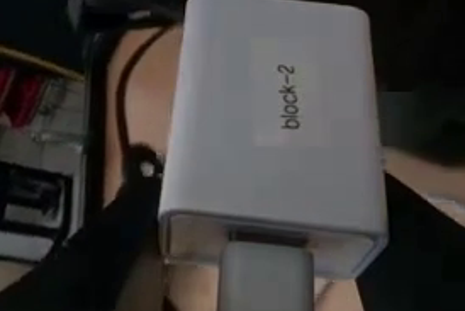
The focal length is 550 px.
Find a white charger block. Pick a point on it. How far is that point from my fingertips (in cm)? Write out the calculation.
Where the fingertips would meet: pixel (252, 200), depth ≈ 11.0 cm
White charger block: pixel (274, 157), depth ≈ 8.6 cm
Ahead = object depth - fingertip depth = 8.6 - 11.0 = -2.4 cm
Right of the fingertips ≈ 0.1 cm
Down from the fingertips ≈ -1.1 cm
Distance = √(ahead² + right² + down²) = √((-2.4)² + 0.1² + (-1.1)²) = 2.6 cm
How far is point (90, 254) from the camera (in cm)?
7.2
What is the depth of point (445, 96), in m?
0.162
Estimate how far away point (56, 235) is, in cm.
318.9
